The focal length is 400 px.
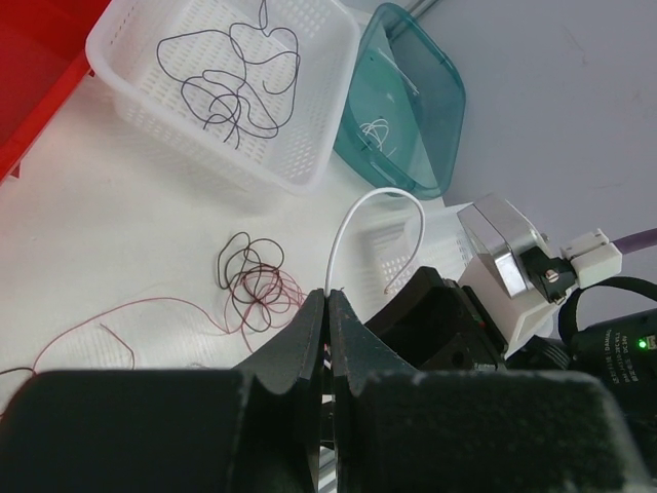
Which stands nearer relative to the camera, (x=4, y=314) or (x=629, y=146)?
(x=4, y=314)

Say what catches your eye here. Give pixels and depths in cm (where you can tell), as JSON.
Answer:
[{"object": "whitish cable", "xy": [375, 131]}, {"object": "thin white cable", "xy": [385, 190]}, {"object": "white table", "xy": [103, 205], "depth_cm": 42.0}, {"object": "translucent teal tub", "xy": [452, 92], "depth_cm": 81.4}, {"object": "thin black looped cable", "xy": [236, 77]}, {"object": "white perforated plastic basket", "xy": [205, 134], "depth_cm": 39.8}]

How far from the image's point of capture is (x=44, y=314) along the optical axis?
36.5cm

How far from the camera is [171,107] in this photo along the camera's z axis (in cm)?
49.0

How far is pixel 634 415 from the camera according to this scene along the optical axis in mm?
208

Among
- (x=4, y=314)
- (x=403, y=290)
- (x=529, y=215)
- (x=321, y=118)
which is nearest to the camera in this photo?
(x=403, y=290)

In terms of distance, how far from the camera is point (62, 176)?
403 millimetres

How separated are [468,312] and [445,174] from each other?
1.714 ft

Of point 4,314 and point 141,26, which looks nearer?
point 4,314

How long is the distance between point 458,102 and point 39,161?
71.0 cm

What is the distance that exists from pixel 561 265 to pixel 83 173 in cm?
44.1

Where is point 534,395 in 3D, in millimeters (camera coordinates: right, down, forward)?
(17, 12, 33)

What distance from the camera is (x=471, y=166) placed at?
831 mm

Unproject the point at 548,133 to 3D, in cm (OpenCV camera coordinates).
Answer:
(38.7, -21.4, 71.1)

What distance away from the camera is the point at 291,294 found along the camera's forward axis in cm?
53.4

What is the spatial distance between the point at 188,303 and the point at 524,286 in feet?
1.180

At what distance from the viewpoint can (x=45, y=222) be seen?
384 mm

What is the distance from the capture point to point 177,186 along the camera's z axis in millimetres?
475
